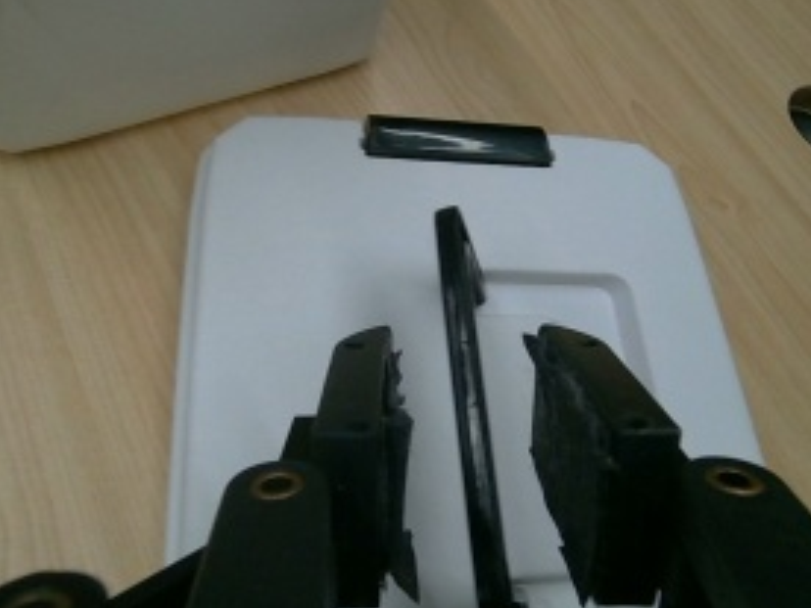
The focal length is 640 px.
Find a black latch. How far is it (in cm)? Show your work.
Location: (456, 142)
Opposite edges: (366, 135), (548, 148)
Size in pixels = √((548 - 366)² + (148 - 135)²) = 182 px
Actual size ≈ 6.7 cm
Depth = focal length · actual size / size in pixels = 640 · 6.7 / 182 = 23.6 cm
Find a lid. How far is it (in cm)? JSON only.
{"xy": [289, 233], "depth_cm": 20.2}
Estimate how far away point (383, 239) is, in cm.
20.8
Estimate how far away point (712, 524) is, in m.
0.06
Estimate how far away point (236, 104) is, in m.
0.25
